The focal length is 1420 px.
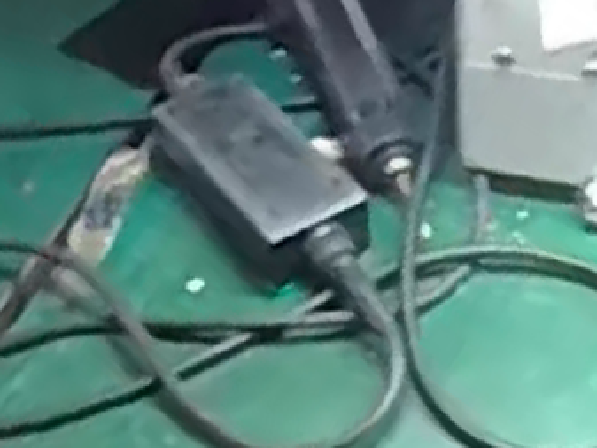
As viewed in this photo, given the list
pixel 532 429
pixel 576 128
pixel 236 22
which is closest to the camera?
pixel 532 429

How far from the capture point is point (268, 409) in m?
0.568

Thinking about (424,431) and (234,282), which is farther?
(234,282)

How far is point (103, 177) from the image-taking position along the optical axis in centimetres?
68.4

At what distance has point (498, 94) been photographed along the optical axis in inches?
23.78

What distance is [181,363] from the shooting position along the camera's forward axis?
23.47 inches

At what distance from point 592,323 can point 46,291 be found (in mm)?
239

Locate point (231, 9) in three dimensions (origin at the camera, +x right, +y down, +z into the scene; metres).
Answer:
(-0.034, -0.111, 0.738)

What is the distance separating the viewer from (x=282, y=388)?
576mm

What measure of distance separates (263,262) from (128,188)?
0.091 m

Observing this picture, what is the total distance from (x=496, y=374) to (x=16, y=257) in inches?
9.08

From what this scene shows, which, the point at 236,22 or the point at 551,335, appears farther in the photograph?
the point at 236,22

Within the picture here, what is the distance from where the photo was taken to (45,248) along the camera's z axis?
0.658 meters

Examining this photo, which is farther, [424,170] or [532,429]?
[424,170]

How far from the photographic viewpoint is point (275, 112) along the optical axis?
0.662 m

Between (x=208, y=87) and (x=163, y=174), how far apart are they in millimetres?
50

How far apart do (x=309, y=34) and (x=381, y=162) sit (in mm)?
95

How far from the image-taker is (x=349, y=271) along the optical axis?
0.600m

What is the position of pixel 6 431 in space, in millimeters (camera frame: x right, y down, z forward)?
(-119, 85, 591)

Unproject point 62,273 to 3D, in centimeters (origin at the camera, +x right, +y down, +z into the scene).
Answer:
(-10.4, 2.2, 63.9)

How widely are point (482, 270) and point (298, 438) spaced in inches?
4.60

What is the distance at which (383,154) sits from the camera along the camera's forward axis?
644 millimetres

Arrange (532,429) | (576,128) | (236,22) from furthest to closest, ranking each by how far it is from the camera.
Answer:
1. (236,22)
2. (576,128)
3. (532,429)
